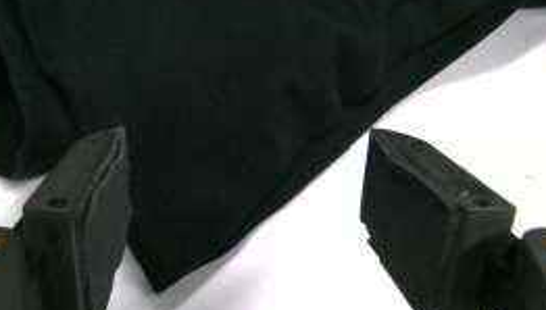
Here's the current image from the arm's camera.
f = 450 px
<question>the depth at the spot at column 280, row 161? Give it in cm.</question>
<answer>Approx. 15.3 cm</answer>
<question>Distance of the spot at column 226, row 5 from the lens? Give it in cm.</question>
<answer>Approx. 16.2 cm</answer>
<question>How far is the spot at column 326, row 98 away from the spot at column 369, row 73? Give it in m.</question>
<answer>Approx. 0.026 m</answer>
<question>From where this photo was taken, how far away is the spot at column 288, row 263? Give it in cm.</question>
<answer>Approx. 13.6 cm</answer>
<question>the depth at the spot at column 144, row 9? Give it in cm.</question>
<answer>Approx. 14.9 cm</answer>
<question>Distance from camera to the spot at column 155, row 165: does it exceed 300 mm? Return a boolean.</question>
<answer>False</answer>
